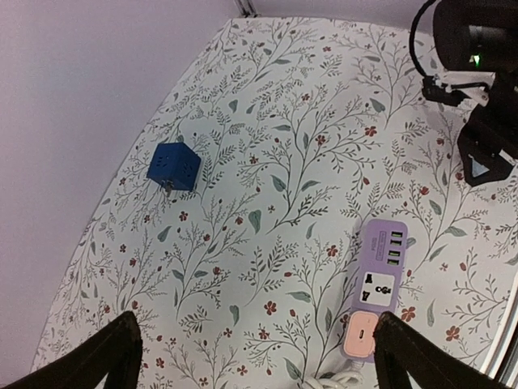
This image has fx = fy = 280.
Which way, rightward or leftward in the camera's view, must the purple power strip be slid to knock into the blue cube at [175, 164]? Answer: leftward
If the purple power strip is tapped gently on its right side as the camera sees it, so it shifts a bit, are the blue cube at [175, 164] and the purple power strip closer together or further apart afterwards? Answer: closer together
